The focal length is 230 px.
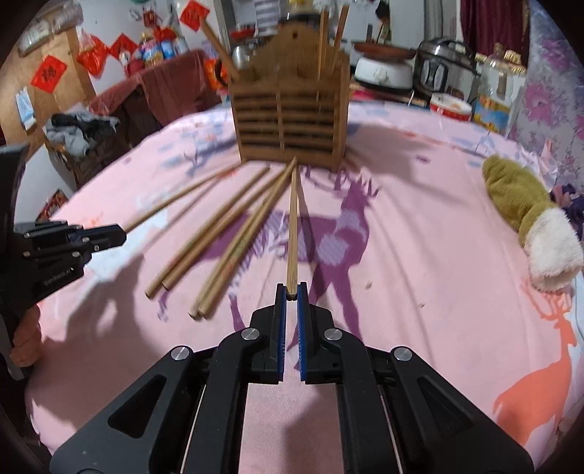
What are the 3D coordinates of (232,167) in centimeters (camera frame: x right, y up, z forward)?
(-8.4, 9.2, 29.9)

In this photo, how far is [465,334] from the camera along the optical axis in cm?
11.4

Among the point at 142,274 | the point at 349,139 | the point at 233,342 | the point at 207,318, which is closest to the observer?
the point at 233,342

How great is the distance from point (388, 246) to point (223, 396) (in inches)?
6.57

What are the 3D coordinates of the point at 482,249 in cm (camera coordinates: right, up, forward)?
(18.8, -1.6, 16.2)

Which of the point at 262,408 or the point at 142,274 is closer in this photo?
the point at 262,408

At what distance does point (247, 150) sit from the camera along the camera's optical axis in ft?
0.975

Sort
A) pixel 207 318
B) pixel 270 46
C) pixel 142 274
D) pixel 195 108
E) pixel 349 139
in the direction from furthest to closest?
pixel 195 108
pixel 349 139
pixel 270 46
pixel 142 274
pixel 207 318

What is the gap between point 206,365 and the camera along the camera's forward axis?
0.065 metres

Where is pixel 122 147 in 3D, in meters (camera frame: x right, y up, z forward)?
(-1.649, 0.833, 1.598)

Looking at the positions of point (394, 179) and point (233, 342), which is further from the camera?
point (394, 179)

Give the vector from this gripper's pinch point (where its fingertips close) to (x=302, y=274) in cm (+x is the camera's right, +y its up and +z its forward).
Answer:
(0.7, 0.5, 4.0)

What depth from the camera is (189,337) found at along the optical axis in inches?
5.36

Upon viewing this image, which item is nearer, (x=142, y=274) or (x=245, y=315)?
(x=245, y=315)

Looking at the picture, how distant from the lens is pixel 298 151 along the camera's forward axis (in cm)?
27.2

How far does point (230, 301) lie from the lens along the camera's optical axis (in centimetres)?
15.7

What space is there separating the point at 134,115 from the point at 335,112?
93.75 inches

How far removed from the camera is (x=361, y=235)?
0.189 meters

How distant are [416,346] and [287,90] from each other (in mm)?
274

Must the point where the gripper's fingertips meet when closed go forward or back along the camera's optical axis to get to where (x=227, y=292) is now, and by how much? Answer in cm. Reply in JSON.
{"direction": "forward", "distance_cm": 3.3}

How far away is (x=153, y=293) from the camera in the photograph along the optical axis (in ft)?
0.532

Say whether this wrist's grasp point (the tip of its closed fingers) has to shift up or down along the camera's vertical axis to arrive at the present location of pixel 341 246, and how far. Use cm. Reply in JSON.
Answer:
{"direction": "up", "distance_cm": 2.6}

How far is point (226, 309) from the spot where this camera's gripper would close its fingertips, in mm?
57

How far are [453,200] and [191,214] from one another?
30.4 cm

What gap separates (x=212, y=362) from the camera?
61mm

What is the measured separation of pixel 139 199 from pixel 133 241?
0.095 meters
